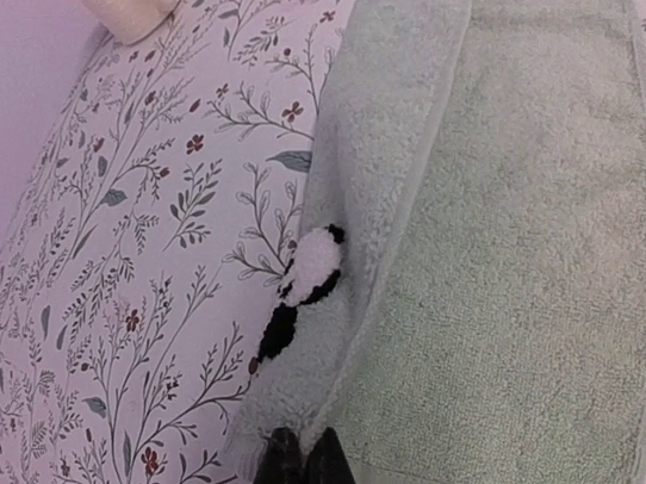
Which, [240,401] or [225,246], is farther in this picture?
[225,246]

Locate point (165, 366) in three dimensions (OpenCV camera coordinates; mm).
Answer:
(-91, 72, 215)

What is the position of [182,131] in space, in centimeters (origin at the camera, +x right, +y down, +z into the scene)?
(-10.3, -8.1, 28.0)

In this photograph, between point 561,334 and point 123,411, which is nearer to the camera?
point 561,334

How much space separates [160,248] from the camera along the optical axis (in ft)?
0.816

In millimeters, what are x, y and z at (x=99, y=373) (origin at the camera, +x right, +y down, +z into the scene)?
(-153, 91, 240)

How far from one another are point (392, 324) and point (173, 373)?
129mm

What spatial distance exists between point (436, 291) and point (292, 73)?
0.169m

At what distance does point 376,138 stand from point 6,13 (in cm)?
49.7

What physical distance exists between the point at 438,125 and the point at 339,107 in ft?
0.190

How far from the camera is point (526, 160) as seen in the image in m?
0.160

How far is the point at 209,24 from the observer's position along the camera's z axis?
32.4 cm

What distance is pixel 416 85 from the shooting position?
19.5cm

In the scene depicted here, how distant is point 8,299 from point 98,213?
185mm

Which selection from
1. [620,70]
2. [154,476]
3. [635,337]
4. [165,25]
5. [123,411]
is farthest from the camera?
[165,25]

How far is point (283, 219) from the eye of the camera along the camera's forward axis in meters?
0.210

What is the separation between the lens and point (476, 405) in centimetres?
13.7

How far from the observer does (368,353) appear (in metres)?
0.162

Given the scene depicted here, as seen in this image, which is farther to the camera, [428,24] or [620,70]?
[428,24]

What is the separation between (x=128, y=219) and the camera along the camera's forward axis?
277 millimetres

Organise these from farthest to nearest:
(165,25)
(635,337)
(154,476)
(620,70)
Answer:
(165,25) > (154,476) > (620,70) > (635,337)

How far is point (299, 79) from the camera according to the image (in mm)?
242

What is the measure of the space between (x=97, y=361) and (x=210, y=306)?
11.2 cm
